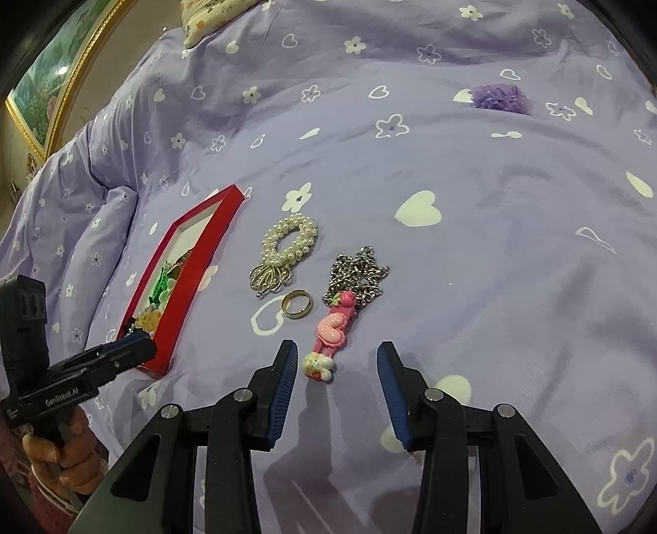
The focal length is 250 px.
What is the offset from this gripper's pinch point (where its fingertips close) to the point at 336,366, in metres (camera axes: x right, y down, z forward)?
(0.000, 0.011, 0.008)

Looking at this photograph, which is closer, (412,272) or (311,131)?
(412,272)

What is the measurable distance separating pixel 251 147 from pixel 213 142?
150 millimetres

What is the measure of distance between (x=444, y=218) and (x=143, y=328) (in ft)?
1.19

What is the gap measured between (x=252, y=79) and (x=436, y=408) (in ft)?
2.05

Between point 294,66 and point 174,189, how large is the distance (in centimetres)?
43.4

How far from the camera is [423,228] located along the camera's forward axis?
0.17 meters

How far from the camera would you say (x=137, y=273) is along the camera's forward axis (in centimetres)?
45.7

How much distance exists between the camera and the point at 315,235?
0.716 ft

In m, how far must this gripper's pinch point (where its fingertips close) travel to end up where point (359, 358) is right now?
0.01

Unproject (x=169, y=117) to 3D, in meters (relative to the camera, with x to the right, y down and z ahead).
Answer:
(-0.422, -0.423, 0.443)

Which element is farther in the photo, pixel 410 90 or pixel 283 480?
pixel 410 90

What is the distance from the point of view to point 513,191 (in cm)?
14.7

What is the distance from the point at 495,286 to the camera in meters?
0.12

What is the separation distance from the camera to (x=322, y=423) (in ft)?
0.38

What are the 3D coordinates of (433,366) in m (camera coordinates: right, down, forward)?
(0.047, 0.040, 0.108)

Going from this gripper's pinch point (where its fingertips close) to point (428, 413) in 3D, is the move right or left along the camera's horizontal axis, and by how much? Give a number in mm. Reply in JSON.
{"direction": "right", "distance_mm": 29}

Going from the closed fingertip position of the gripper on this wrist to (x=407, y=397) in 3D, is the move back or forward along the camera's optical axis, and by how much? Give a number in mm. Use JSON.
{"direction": "back", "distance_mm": 54}

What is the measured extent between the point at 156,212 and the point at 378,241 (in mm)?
680

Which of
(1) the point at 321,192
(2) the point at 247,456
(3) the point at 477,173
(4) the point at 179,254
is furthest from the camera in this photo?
(4) the point at 179,254

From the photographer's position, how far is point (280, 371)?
9.2 centimetres

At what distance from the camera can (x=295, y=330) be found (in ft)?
0.56

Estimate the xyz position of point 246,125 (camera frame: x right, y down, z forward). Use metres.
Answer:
(-0.195, -0.345, 0.459)

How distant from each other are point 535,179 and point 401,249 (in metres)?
0.13

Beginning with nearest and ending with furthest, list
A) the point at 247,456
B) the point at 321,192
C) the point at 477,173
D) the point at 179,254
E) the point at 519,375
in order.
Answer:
the point at 247,456 < the point at 519,375 < the point at 477,173 < the point at 321,192 < the point at 179,254

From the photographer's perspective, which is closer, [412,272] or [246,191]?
[412,272]

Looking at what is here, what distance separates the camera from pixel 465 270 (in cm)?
13.6
